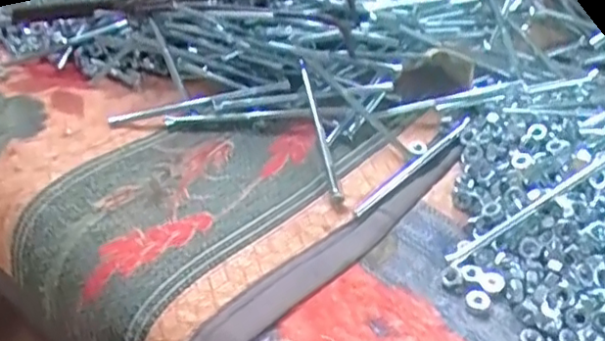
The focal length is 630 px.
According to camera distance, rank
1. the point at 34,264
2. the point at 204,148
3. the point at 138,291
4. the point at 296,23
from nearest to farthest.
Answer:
the point at 138,291 → the point at 34,264 → the point at 204,148 → the point at 296,23

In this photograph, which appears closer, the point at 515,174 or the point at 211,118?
the point at 515,174

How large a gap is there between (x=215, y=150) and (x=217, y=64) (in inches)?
3.41

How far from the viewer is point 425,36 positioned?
56.8 cm

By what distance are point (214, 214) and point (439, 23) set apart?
0.935 feet

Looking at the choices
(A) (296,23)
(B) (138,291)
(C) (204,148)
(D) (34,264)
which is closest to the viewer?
(B) (138,291)

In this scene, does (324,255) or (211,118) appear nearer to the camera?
(324,255)

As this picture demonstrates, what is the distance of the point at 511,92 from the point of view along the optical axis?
520mm

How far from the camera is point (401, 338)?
365 mm

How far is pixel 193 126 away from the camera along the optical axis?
49.8 cm

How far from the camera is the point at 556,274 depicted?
38.6cm

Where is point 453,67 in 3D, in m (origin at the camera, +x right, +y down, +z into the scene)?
(0.129, -0.088, 0.541)

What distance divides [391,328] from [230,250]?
110mm

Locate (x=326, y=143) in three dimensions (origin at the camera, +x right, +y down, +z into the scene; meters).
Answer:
(0.018, -0.020, 0.482)

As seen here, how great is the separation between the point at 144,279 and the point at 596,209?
0.28m

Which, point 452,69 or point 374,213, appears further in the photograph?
point 452,69

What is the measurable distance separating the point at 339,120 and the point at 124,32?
239 millimetres

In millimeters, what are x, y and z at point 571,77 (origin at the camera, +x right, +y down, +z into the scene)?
(233, -80, 549)

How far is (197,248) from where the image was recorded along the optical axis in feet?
1.30

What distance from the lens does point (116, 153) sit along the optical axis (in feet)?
1.52

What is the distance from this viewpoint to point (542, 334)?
36.6 cm

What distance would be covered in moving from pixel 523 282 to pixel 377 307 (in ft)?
0.30

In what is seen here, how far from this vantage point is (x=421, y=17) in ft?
1.85
